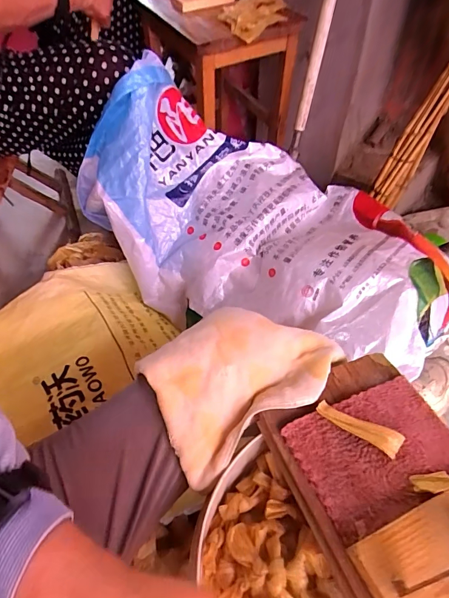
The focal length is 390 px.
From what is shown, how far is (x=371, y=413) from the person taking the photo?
1.244 feet

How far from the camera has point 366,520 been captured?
31.5 cm

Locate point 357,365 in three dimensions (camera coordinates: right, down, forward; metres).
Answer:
(0.144, 0.073, 0.422)

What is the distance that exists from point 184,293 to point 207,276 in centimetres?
6.7

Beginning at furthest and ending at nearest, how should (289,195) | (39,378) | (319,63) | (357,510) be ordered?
(319,63) → (289,195) → (39,378) → (357,510)

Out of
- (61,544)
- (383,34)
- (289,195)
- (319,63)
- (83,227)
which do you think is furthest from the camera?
(83,227)

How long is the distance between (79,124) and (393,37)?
2.539 feet

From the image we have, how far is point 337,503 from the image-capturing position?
0.32 m

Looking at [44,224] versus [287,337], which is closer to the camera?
[287,337]

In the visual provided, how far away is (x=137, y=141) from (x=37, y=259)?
48.1cm

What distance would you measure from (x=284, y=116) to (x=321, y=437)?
816 mm

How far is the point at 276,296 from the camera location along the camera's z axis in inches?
25.59

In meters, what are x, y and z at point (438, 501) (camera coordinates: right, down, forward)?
(0.175, 0.166, 0.312)

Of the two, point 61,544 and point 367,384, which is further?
point 367,384

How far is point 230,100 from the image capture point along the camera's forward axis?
1242mm

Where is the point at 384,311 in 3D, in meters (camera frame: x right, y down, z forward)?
(0.230, 0.019, 0.566)

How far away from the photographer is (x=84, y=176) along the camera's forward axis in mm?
709

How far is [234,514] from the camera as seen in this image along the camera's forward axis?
14.39 inches

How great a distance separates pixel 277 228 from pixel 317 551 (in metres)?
0.54

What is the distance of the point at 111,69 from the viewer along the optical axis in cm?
62.0

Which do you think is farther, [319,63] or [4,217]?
[4,217]

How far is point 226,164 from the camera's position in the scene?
0.75m

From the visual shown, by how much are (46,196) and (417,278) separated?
916mm
